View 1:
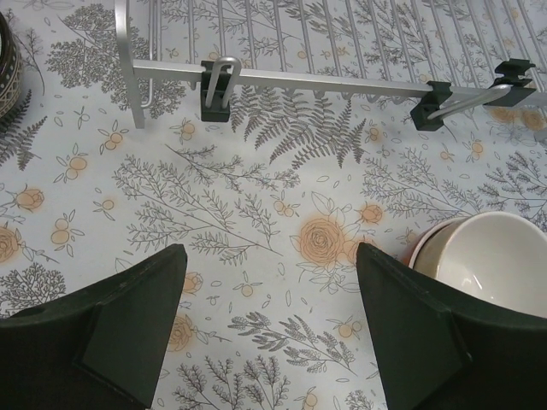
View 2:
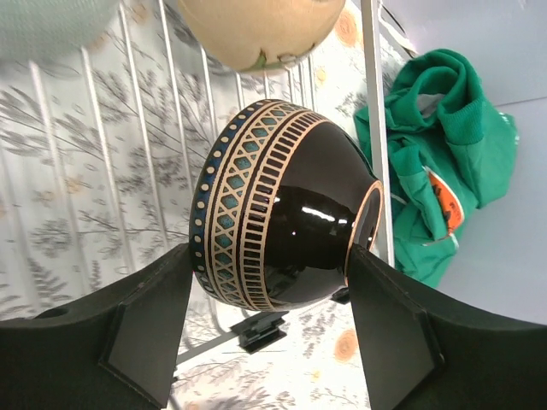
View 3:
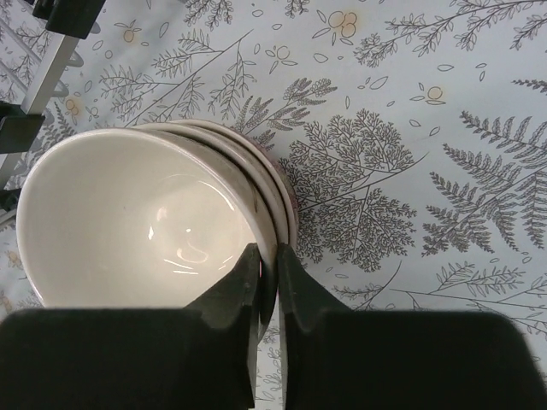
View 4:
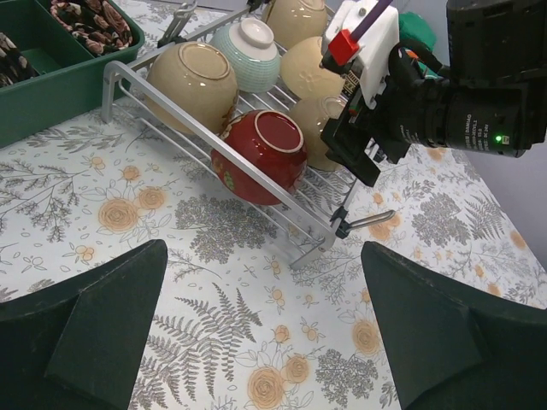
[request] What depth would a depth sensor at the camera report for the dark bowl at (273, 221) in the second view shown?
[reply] 0.128 meters
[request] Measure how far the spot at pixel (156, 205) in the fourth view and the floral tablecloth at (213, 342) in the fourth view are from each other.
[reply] 0.162 meters
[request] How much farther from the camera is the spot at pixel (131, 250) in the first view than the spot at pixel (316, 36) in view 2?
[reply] 0.057 meters
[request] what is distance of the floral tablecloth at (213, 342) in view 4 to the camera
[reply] 0.339 meters
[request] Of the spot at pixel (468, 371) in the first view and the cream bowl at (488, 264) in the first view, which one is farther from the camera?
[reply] The cream bowl at (488, 264) in the first view
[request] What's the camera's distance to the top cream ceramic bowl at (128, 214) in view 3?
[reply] 0.181 meters
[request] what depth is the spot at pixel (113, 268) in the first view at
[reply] 0.259 meters
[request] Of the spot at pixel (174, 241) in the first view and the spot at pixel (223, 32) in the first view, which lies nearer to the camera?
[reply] The spot at pixel (174, 241) in the first view
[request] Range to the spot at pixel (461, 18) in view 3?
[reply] 0.179 meters
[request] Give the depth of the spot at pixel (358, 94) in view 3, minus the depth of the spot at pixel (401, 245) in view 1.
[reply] -0.104 meters
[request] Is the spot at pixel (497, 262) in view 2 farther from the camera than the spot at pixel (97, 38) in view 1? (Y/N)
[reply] Y
